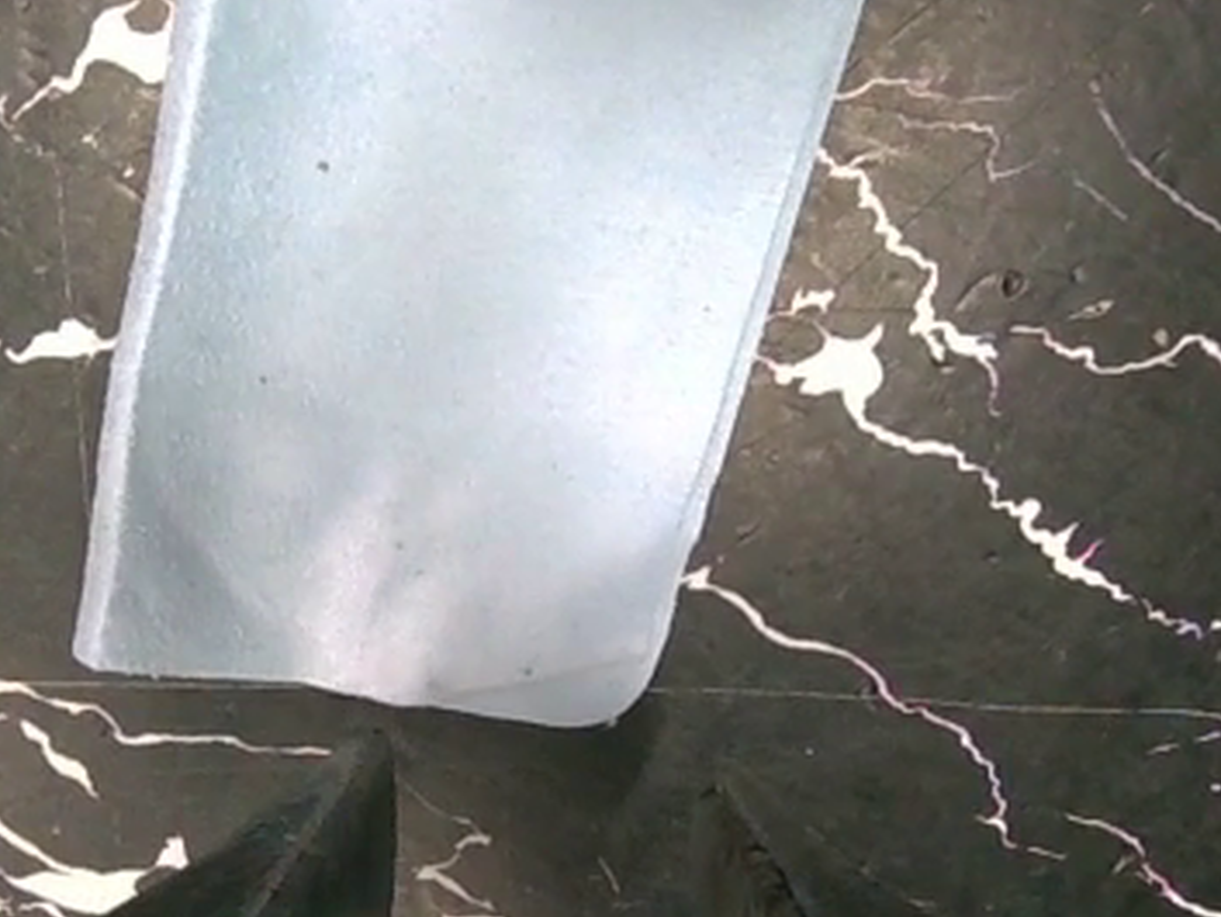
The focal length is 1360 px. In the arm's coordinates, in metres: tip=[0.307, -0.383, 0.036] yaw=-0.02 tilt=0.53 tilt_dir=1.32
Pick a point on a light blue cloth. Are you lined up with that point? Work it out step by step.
Light blue cloth: at (513, 36)
Going straight down, the gripper lands at: (514, 717)
Error right in the picture ≈ 0.000 m
Error up in the picture ≈ 0.077 m
Picture right, in the arm's axes = (cos(yaw), sin(yaw)) = (cos(-0.02), sin(-0.02)) = (1.000, -0.020)
Picture up, in the arm's axes = (-sin(yaw), cos(yaw)) = (0.020, 1.000)
Move = error right × picture right + error up × picture up = 0.000 × (1.000, -0.020) + 0.077 × (0.020, 1.000) = (0.002, 0.077) m
Target = tip + move = (0.307, -0.383) + (0.002, 0.077) = (0.309, -0.306) m
Distance to move = √(0.002² + 0.077²) = 0.077 m
Lined up (within 0.02 m)? 0.077 ≥ 0.02, so no
